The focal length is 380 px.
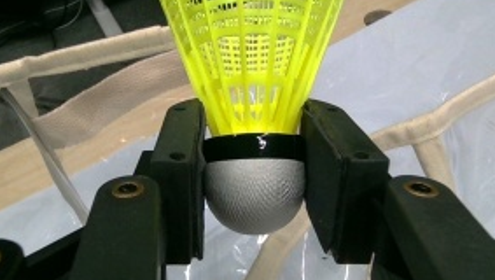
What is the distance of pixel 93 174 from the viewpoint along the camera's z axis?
1.220ft

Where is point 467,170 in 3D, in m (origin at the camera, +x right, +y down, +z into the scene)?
(0.200, 0.028, 0.356)

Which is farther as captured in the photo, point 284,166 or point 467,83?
point 467,83

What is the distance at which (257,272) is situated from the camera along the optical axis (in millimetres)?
128

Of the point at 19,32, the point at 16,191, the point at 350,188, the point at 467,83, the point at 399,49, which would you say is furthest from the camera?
the point at 19,32

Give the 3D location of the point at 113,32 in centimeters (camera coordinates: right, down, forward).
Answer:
(-54.1, -43.2, 148.4)

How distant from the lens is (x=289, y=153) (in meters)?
0.091

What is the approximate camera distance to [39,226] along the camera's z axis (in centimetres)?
34.1

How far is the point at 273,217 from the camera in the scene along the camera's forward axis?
89mm

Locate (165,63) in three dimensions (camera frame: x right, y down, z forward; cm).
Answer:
(-5.1, -4.7, 23.0)

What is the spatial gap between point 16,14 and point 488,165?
168.0 cm

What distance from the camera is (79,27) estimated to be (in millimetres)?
1557

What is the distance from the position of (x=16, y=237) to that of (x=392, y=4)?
540 mm

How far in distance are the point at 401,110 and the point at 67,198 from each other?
0.324m

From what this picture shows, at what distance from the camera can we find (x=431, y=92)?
412 mm

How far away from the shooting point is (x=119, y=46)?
0.167 metres

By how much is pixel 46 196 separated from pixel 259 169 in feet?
1.112

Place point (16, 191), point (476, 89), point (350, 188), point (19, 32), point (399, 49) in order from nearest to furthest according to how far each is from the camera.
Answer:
point (350, 188) → point (476, 89) → point (16, 191) → point (399, 49) → point (19, 32)

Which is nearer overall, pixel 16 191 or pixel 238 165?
pixel 238 165

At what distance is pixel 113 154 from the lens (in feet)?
1.266

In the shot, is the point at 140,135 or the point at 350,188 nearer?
the point at 350,188

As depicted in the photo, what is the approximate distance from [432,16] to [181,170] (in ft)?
1.647

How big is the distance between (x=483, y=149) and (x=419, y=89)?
0.285 feet
